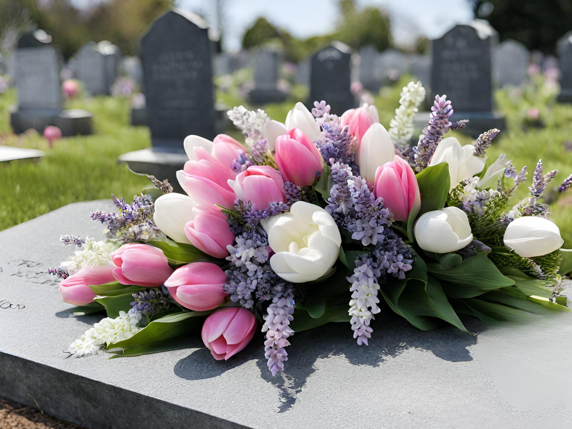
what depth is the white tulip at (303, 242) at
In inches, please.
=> ~27.9 inches
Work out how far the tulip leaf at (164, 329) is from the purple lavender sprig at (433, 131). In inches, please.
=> ~12.2 inches
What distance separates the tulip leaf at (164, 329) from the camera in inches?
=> ~29.5 inches
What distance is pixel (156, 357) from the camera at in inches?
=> ~29.4 inches
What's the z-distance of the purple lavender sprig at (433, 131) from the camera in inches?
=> ~29.9 inches
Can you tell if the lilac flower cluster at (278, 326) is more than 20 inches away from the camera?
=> yes
